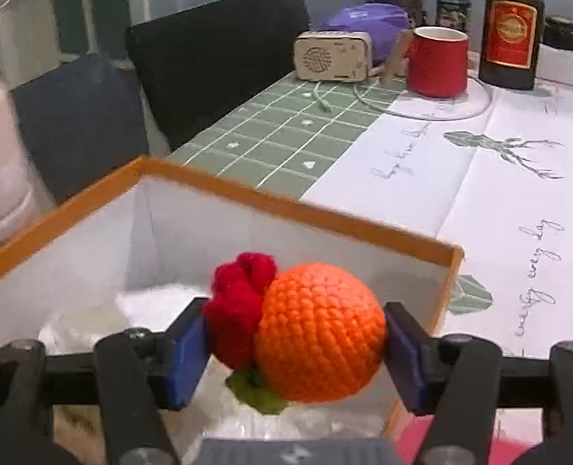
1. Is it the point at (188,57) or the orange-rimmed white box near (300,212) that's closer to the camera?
orange-rimmed white box near (300,212)
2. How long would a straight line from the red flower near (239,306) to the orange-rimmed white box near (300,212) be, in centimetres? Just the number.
15.8
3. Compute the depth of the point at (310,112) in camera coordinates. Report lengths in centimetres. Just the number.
66.0
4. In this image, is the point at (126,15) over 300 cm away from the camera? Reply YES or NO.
NO.
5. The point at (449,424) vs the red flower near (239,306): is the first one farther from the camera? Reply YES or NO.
NO.
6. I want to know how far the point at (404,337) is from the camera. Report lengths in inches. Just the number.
4.2
